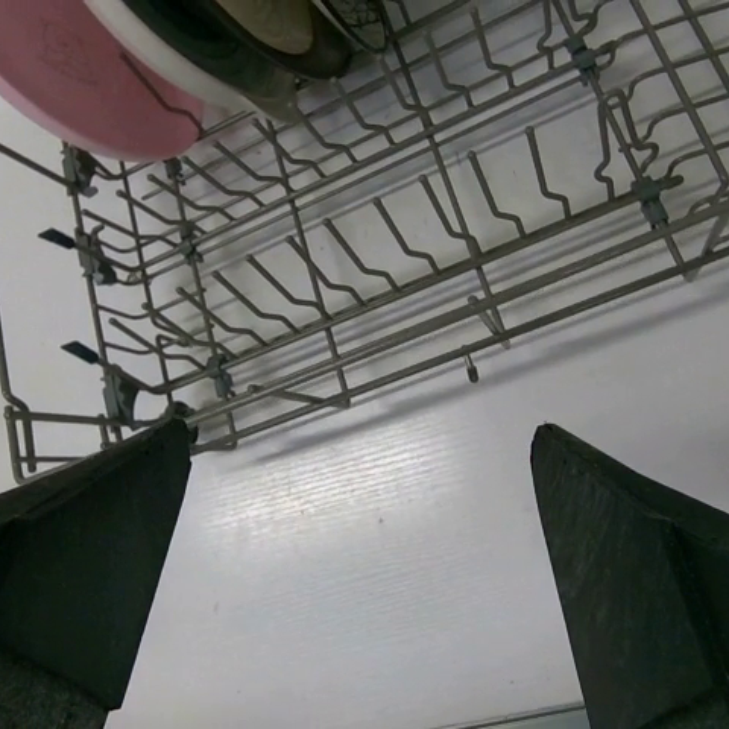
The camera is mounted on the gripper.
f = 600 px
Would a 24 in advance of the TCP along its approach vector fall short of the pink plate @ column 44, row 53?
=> Nope.
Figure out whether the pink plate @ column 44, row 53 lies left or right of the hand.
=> Left.
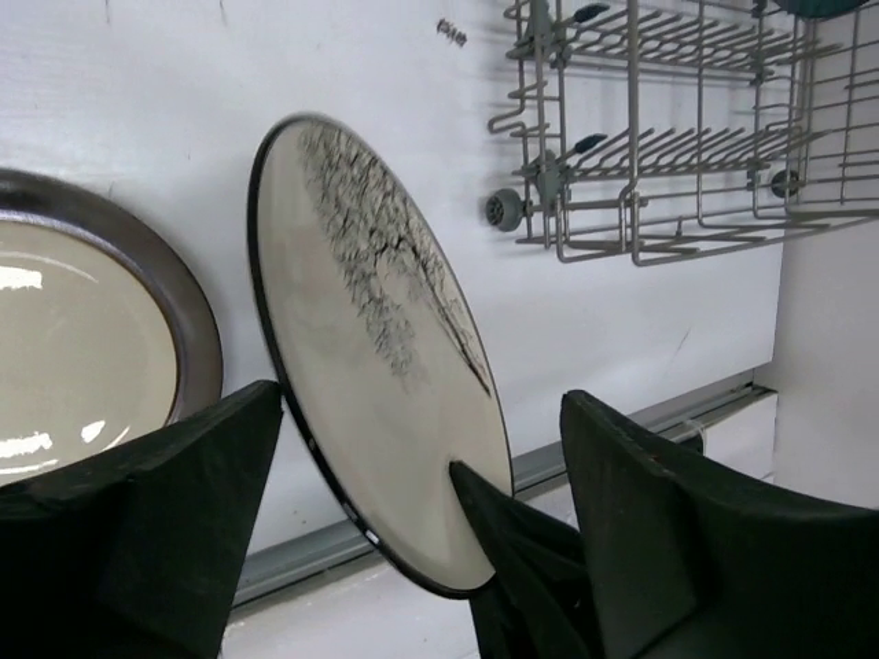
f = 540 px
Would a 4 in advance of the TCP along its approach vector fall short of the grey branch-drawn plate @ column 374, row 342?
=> Nope.
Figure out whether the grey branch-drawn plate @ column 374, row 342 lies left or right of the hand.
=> Left.
